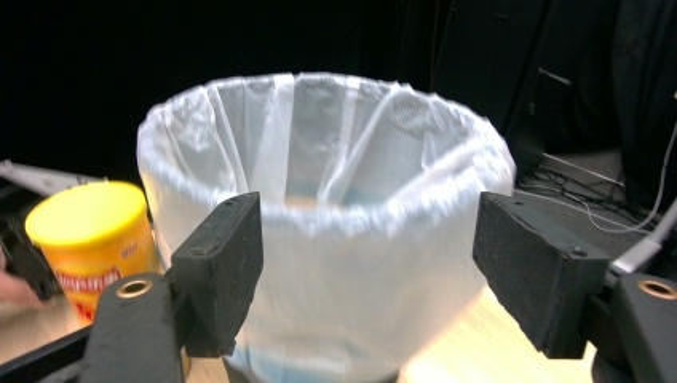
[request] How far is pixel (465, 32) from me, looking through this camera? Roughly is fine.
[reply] 148 cm.
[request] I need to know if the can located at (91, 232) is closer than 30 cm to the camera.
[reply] Yes.
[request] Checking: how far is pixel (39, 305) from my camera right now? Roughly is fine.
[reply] 42 cm.
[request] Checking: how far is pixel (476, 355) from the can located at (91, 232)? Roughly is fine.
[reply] 40 cm.
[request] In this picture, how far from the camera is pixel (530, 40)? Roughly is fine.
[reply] 139 cm.
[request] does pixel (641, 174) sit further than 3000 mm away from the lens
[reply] No.
